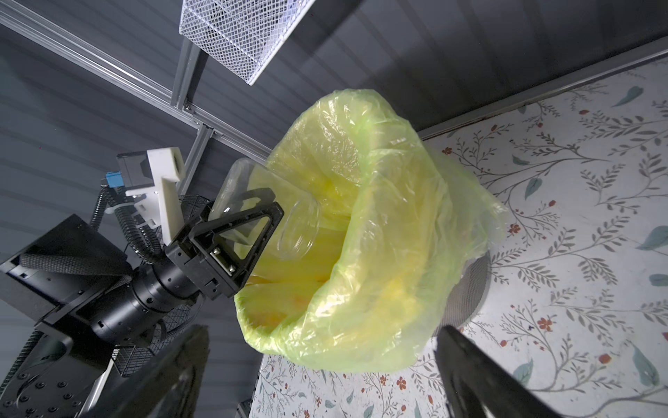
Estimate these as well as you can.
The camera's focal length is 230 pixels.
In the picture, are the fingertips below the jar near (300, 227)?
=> Yes.
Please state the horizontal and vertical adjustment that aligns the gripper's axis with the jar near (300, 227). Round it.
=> 3 cm to the left, 5 cm down.
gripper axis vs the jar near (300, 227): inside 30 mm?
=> No.
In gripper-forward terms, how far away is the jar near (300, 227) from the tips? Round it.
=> Roughly 16 cm.
